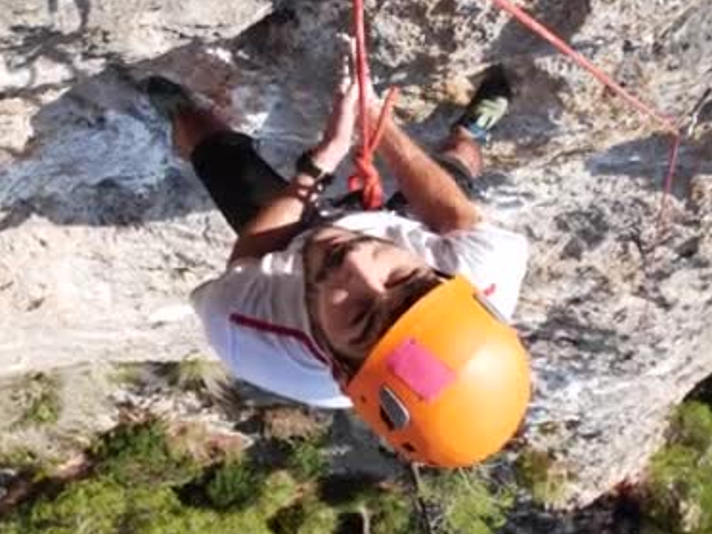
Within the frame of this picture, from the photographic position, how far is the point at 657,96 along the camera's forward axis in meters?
2.92

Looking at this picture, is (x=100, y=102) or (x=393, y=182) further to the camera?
(x=393, y=182)

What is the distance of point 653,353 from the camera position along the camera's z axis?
211 inches

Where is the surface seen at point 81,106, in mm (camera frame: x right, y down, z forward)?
(-829, -486, 2816)

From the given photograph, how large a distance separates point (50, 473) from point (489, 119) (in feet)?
14.5

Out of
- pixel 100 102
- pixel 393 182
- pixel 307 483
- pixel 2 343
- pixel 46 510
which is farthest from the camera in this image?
pixel 307 483

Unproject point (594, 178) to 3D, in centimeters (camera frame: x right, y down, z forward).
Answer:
(94, -35, 375)

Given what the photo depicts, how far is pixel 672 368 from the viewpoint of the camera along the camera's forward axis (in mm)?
5762

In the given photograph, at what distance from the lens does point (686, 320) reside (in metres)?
5.07

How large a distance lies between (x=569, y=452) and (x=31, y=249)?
4.46 meters

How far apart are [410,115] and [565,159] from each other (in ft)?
2.58

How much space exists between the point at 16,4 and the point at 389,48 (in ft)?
3.34

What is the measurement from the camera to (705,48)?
8.88 feet

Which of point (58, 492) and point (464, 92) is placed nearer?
point (464, 92)

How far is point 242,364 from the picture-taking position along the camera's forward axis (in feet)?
9.03

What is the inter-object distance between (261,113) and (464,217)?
78cm

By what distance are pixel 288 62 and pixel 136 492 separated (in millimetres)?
4142

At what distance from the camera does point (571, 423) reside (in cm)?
650

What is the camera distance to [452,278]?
7.66 ft

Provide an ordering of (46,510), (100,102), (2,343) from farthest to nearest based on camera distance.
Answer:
(46,510), (2,343), (100,102)

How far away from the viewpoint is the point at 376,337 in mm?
2285

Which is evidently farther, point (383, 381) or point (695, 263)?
point (695, 263)

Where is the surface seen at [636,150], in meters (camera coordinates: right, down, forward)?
(1.02, -0.43, 3.46)
